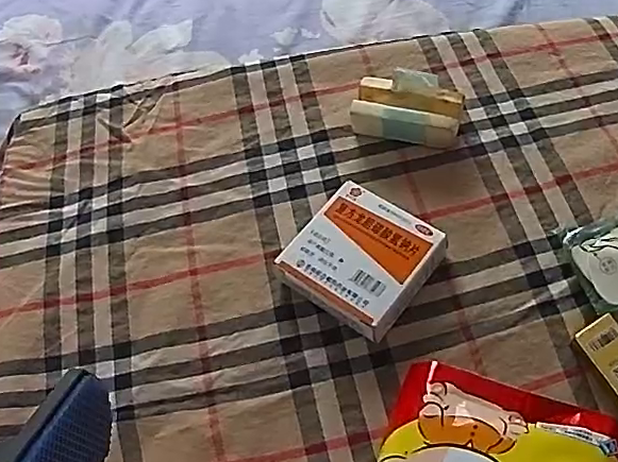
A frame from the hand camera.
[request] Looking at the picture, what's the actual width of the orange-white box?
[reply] approximately 52 millimetres
